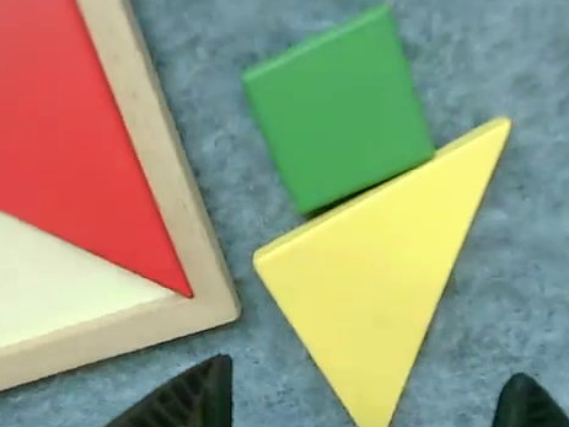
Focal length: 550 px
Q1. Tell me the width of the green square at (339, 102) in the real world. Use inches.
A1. about 1.4in

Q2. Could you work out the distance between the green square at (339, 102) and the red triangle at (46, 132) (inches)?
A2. about 2.7in

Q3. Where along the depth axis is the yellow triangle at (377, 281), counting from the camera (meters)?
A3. about 0.140m

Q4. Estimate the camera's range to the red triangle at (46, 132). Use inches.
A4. about 5.1in

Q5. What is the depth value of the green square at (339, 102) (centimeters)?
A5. about 12.4cm

